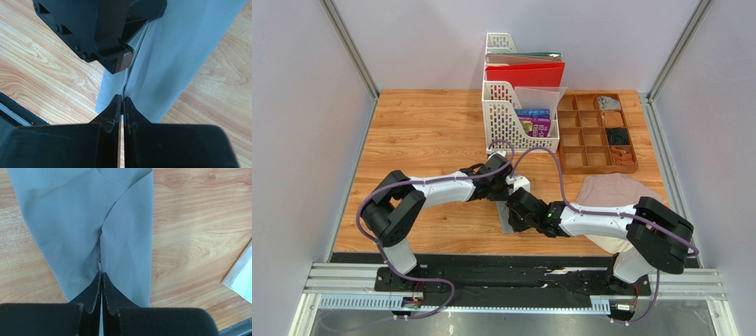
(1) Left/right offset of the grey underwear at (91,222) with respect to the end effector? Use centimetres.
Solution: left: 1.0
